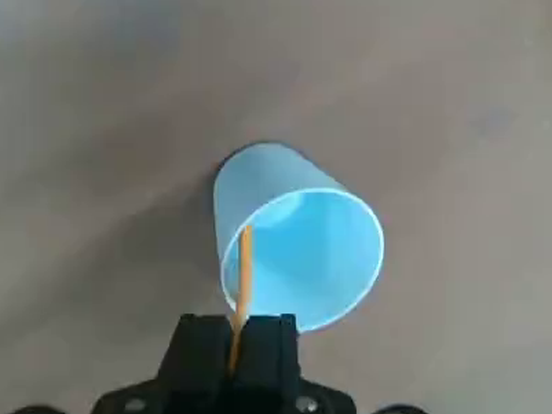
**Question:** the depth at the blue cup at x=270, y=184?
**Answer:** 23.9 centimetres.

**Question:** What's the depth of pixel x=383, y=40 in this frame?
**Answer:** 29.2 centimetres.

**Question:** Between pixel x=176, y=288 and pixel x=197, y=32, which is at greater depth?
**Answer:** Pixel x=176, y=288.

**Question:** Which is nearest the camera out of pixel x=143, y=207 and pixel x=395, y=212?
**Answer:** Pixel x=143, y=207.

**Question:** What's the depth to pixel x=512, y=399?
**Answer:** 47.9 centimetres.

**Question:** Quick check: how far is the blue cup at x=270, y=184 from pixel x=176, y=288?
**Answer:** 11.8 centimetres.

